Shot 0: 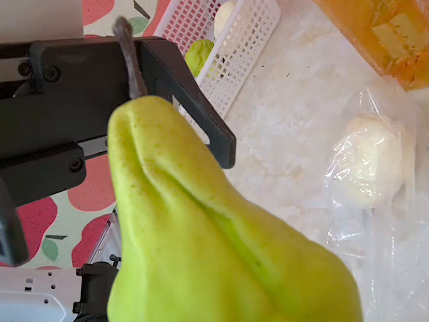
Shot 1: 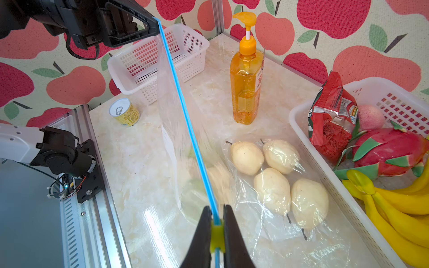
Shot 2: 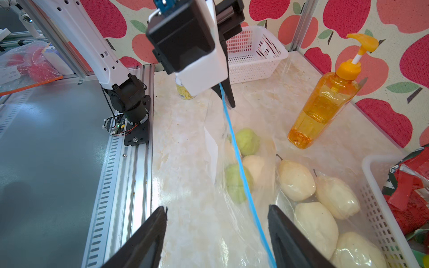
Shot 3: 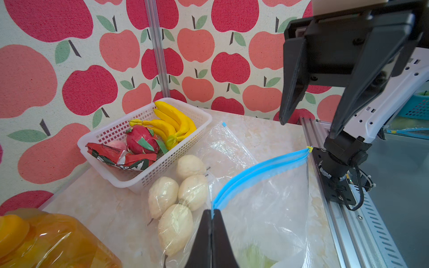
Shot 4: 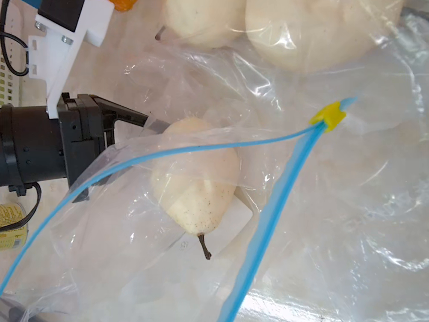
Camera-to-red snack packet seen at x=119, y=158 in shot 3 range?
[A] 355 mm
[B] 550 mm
[A]
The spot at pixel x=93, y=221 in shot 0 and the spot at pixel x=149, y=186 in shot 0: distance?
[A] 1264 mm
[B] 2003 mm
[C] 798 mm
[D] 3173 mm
[C]
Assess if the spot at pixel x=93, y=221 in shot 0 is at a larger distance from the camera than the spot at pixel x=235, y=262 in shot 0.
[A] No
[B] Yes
[B]
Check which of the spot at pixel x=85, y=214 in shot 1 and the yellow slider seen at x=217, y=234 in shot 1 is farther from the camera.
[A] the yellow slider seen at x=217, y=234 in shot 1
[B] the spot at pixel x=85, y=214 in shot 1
[B]
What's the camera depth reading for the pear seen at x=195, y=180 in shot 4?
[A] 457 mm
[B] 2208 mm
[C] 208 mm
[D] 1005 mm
[C]
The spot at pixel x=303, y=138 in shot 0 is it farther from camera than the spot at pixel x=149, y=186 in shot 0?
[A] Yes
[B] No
[A]
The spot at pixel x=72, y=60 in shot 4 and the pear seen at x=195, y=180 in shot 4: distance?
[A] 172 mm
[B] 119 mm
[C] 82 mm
[B]
